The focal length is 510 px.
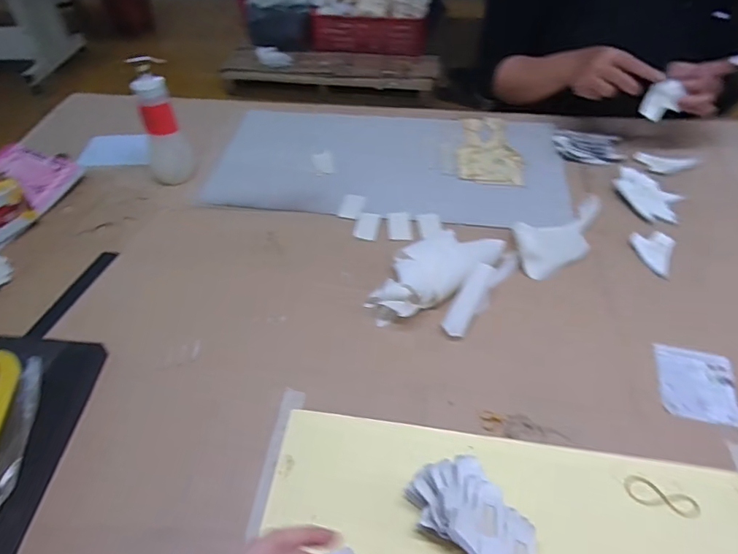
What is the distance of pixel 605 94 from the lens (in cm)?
79.6

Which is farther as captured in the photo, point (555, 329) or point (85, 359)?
point (555, 329)

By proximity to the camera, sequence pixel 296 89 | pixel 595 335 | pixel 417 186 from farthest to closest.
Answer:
pixel 296 89, pixel 417 186, pixel 595 335

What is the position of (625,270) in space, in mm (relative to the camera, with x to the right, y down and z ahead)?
(322, -9, 681)

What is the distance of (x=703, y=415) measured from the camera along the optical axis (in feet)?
1.806

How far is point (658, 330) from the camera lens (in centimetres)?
62.0

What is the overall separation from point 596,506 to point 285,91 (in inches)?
84.80

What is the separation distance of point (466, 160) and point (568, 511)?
0.535m

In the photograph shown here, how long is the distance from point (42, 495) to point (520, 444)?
1.535ft

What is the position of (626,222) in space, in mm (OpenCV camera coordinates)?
(353, -77, 739)

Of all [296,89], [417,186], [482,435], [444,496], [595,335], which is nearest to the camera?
[444,496]

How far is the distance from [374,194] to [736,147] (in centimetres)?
57.8

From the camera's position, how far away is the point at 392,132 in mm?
869

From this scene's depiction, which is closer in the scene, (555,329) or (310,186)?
(555,329)

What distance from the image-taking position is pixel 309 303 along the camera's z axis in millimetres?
639

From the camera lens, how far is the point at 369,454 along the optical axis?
523mm

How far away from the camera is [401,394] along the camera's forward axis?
569 mm

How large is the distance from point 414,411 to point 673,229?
0.457 meters

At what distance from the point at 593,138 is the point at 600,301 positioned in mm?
343

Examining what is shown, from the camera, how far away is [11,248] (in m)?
0.669

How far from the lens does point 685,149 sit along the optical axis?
85.2 centimetres

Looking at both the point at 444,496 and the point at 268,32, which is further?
the point at 268,32

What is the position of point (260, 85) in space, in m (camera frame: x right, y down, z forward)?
(-0.513, -0.904, 2.337)
